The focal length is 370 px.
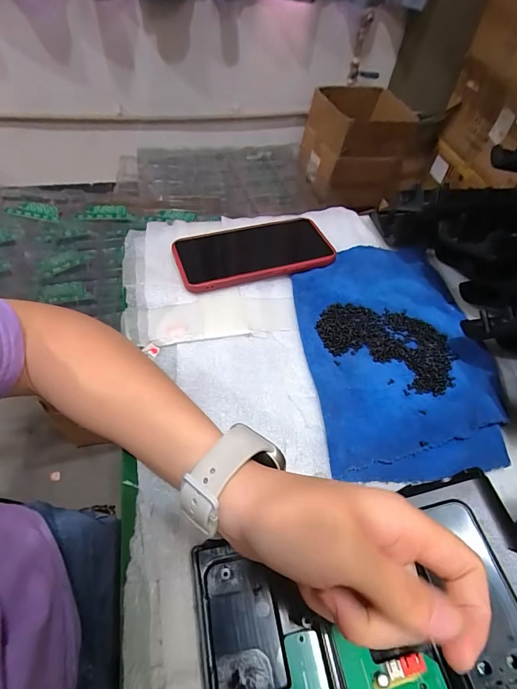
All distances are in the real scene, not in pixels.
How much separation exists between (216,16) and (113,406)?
1335mm

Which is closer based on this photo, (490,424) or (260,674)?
(260,674)

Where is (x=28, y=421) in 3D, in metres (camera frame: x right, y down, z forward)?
(-0.670, 0.224, 1.056)

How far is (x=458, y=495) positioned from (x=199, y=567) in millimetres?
167

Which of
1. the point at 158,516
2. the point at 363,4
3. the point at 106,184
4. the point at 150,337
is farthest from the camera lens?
the point at 106,184

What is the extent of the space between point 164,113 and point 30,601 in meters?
1.563

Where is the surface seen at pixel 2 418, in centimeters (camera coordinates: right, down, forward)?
(-73.3, 21.4, 103.9)

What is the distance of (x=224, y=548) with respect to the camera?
227mm

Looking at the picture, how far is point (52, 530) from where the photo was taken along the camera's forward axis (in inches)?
14.88

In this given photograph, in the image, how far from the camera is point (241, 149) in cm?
149.5

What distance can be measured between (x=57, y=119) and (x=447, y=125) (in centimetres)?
144.2

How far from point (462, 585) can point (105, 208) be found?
93.3 centimetres

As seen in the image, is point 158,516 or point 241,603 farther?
point 158,516

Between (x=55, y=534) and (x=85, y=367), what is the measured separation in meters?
0.241

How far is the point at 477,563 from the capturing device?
16.2 cm

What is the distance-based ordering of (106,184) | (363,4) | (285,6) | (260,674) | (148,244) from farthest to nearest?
(106,184) > (363,4) > (285,6) > (148,244) > (260,674)

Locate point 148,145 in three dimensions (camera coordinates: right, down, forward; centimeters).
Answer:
(-42.9, -77.1, 142.7)

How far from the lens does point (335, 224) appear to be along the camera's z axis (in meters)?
0.450

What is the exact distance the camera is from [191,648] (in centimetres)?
20.6

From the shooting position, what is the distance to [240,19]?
1.074m

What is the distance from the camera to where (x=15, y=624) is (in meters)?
0.278

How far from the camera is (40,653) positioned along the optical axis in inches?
10.87
